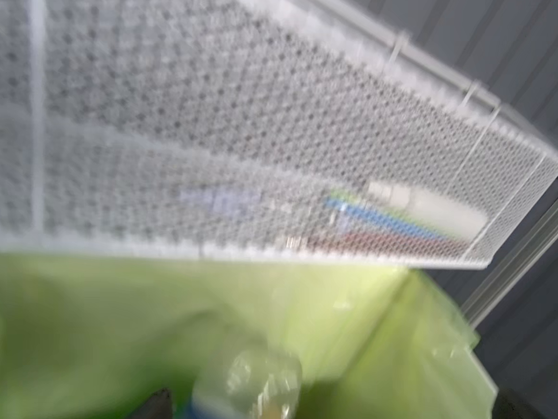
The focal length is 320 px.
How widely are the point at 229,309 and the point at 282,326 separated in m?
0.054

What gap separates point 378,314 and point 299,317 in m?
0.077

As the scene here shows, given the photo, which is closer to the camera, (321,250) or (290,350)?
(321,250)

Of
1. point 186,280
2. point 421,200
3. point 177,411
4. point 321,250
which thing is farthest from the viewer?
point 421,200

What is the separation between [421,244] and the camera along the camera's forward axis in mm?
230

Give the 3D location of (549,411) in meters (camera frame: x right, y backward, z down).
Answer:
(0.500, -0.515, 0.350)

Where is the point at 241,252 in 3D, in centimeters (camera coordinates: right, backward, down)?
(-1.6, -15.9, 2.0)

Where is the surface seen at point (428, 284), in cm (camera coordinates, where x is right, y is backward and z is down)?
(12.4, -25.0, 5.8)

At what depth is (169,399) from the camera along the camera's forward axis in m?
0.097

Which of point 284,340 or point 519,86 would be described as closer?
point 284,340

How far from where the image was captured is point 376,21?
9.05 inches

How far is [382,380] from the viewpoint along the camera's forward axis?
277mm

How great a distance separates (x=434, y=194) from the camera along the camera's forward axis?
10.18 inches

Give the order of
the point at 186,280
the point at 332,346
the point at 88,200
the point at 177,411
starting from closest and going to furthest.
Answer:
the point at 88,200
the point at 186,280
the point at 177,411
the point at 332,346

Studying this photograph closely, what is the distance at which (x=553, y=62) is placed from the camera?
32.0 centimetres

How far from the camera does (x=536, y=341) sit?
1.791 ft

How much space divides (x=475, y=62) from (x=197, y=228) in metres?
0.300

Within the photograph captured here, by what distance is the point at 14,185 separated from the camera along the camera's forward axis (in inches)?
4.61

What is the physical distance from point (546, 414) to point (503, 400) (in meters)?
0.691

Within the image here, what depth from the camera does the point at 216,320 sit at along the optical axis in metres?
0.237

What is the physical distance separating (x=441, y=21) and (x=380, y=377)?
0.967ft

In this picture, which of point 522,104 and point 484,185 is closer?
point 484,185

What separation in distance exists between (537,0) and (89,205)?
381 millimetres
